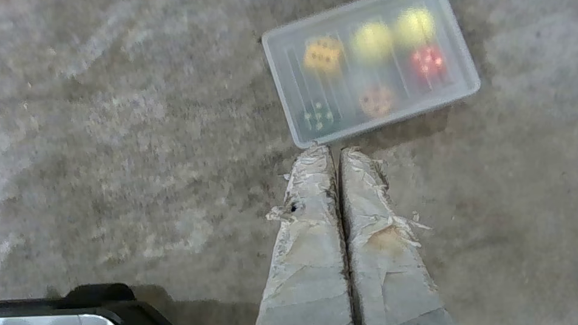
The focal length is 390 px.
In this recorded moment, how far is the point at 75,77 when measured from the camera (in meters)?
0.713

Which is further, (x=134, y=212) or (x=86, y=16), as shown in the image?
(x=86, y=16)

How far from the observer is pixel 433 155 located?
61.7 centimetres

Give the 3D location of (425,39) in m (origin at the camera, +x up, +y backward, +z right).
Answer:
(0.185, -0.592, 0.206)

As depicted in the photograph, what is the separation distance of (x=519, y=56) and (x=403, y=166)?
26.5 cm

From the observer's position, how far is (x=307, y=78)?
606 mm

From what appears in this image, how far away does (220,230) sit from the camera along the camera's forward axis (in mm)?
632

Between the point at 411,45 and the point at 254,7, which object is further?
the point at 254,7

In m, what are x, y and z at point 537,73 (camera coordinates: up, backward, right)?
(0.144, -0.624, 0.402)

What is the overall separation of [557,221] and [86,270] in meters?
0.754

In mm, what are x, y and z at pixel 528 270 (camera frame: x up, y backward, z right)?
(-164, -574, 365)

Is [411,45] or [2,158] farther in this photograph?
[2,158]

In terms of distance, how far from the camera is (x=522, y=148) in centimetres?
60.5

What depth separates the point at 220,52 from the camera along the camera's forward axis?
0.690 metres

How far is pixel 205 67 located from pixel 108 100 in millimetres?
180

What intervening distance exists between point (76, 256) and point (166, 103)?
29.5 centimetres

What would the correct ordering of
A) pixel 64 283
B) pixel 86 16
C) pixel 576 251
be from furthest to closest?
1. pixel 86 16
2. pixel 64 283
3. pixel 576 251

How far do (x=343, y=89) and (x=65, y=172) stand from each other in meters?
0.491

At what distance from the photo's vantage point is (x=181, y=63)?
695 millimetres

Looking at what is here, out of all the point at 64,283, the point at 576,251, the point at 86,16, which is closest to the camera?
the point at 576,251

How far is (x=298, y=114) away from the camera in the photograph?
1.905 feet

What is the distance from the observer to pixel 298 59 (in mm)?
608

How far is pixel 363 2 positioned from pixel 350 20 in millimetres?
32
